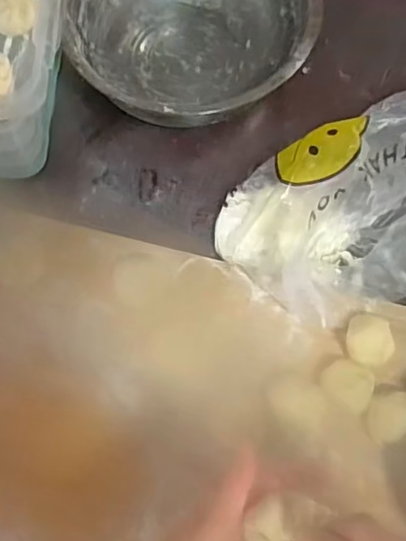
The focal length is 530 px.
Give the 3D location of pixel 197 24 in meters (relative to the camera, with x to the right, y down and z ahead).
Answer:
(-0.010, -0.317, 0.697)

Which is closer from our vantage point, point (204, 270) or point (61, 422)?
point (61, 422)

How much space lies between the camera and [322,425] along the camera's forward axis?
524mm

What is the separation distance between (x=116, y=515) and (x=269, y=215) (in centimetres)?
33.2

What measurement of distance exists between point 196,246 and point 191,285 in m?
0.053

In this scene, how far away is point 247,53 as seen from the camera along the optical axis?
2.246 feet

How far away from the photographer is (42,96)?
0.512 m

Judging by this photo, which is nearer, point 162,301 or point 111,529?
point 111,529

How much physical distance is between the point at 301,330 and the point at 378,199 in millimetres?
146

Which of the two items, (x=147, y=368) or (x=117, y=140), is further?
(x=117, y=140)

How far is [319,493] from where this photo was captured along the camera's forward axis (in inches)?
20.22

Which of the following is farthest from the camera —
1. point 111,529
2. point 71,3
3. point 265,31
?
point 265,31

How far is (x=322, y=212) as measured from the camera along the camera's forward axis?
20.35 inches

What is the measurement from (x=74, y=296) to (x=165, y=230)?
13.0 centimetres

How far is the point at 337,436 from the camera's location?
52.2 cm

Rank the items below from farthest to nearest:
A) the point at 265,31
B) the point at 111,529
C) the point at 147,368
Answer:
the point at 265,31
the point at 147,368
the point at 111,529

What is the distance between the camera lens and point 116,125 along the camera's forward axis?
0.647 metres

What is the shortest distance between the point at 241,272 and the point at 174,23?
351 mm

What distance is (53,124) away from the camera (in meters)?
0.643

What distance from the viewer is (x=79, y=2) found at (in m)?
0.617

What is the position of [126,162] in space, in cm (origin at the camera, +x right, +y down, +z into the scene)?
(-9.3, -12.9, 63.1)

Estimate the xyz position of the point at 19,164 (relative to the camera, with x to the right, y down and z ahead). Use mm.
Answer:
(-208, -120, 580)

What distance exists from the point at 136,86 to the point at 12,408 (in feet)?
1.355
